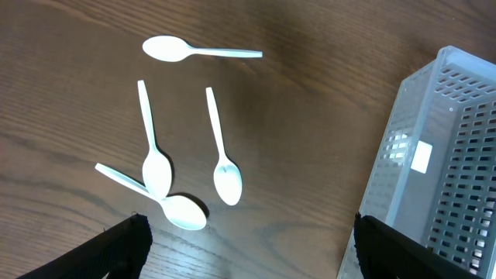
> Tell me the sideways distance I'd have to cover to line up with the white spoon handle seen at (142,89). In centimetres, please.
left 15.4 cm
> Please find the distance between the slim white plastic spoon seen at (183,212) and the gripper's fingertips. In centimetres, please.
26.6 cm
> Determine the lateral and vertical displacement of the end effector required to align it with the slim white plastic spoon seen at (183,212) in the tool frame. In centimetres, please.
left 9.0 cm, down 16.5 cm
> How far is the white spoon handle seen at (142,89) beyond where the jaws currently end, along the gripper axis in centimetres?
28.0 cm
